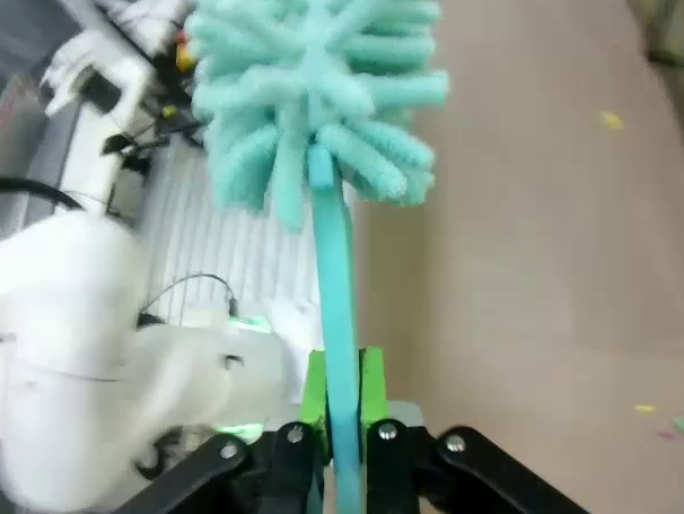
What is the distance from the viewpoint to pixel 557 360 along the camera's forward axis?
1.161 ft

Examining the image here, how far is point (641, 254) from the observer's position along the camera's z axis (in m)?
0.351

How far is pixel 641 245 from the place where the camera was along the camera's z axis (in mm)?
354

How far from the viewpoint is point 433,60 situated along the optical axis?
502mm

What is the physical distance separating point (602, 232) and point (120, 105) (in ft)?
2.955

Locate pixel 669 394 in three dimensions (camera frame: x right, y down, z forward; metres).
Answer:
(0.333, 0.137, 0.302)

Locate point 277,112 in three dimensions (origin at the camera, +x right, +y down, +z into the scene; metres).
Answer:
(-0.017, -0.037, 0.100)

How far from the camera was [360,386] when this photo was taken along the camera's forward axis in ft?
0.394

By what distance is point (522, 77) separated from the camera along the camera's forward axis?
1.493ft

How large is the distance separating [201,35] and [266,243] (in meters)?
0.568

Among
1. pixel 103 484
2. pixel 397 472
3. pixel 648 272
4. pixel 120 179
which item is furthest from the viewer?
pixel 120 179

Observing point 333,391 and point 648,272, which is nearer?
point 333,391

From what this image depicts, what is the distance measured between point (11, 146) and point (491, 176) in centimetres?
100.3

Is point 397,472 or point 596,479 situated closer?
point 397,472

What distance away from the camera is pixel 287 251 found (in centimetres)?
64.1

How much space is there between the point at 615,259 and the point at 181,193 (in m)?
0.724

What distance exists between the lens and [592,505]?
298 millimetres

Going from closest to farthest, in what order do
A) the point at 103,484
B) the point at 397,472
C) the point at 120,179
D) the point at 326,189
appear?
the point at 397,472 < the point at 326,189 < the point at 103,484 < the point at 120,179

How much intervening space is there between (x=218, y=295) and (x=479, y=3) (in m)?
0.625

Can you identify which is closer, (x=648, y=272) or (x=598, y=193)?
(x=648, y=272)

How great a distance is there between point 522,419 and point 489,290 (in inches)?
5.27

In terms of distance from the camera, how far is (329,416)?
114 mm

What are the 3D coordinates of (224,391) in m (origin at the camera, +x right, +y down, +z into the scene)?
(-0.130, 0.149, 0.425)
